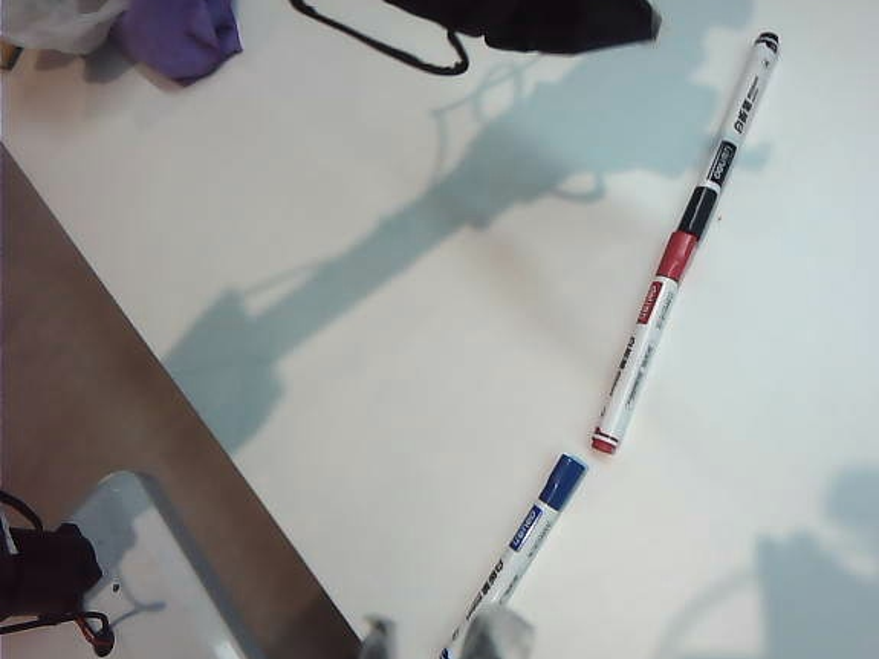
Which edge of the blue marker at (x=569, y=470), right or left as the camera sees it, should a person grab to hold it at the end farthest from the gripper?
a. left
b. right
-> b
To open up the sideways distance to the red-ended white marker at (x=658, y=305), should the arm shift right or left as seen by the wrist camera?
a. left
b. right
-> a
Choose false or true: in the wrist camera view, the gripper is to the right of the red-ended white marker at (x=658, y=305).
a. false
b. true
-> a
